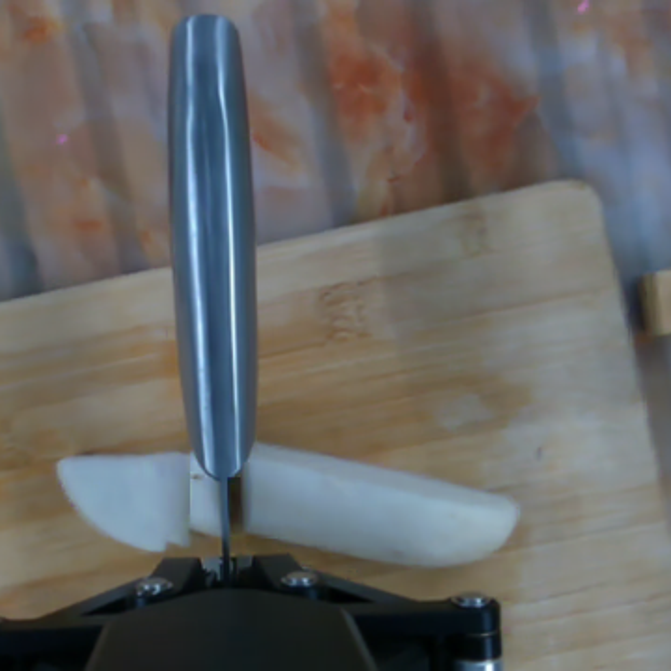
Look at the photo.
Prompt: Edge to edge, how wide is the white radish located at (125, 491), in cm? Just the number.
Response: 4.1

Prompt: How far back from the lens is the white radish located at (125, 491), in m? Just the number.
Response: 0.286

